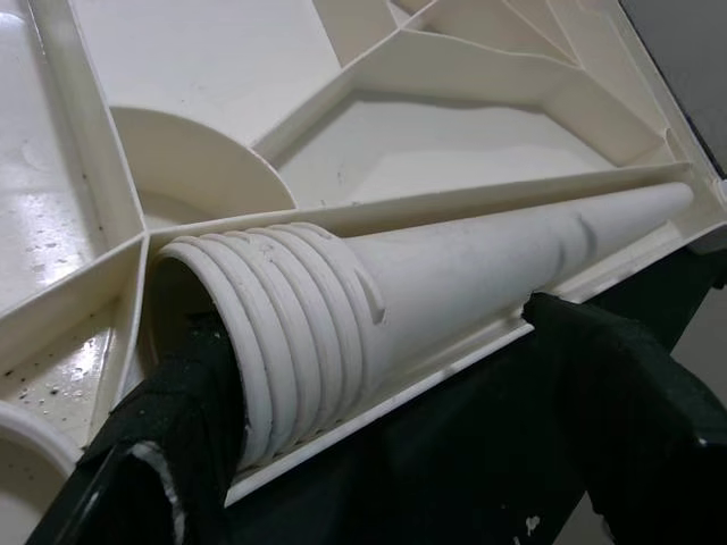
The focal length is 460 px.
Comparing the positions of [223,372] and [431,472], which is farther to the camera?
[431,472]

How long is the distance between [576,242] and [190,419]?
0.133 meters

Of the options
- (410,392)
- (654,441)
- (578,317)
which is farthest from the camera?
(410,392)

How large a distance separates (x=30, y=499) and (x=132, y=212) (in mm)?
52

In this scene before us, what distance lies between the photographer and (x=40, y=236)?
0.098 meters

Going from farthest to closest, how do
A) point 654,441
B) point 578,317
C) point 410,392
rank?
point 410,392, point 578,317, point 654,441

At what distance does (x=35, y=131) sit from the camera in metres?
0.107

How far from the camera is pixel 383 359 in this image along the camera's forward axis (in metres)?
0.094

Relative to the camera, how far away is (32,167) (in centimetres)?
10.4

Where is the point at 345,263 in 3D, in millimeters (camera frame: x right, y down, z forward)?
(-4, -2, 86)

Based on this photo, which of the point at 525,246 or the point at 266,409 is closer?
the point at 266,409

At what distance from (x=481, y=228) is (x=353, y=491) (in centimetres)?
8.1

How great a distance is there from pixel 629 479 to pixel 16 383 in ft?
0.344

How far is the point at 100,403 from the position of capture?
88 mm

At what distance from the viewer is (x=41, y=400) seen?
86mm

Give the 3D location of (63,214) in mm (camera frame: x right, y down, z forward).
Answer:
(-68, -13, 103)

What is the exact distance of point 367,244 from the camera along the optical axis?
10.2cm

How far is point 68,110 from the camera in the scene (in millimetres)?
109

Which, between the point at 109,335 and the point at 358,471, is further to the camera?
the point at 358,471

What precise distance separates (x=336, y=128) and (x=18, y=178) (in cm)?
9.0

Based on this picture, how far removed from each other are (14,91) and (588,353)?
13.7 cm

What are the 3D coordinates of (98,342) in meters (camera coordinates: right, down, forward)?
(-0.055, 0.014, 0.093)

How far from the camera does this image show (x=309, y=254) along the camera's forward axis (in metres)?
0.085
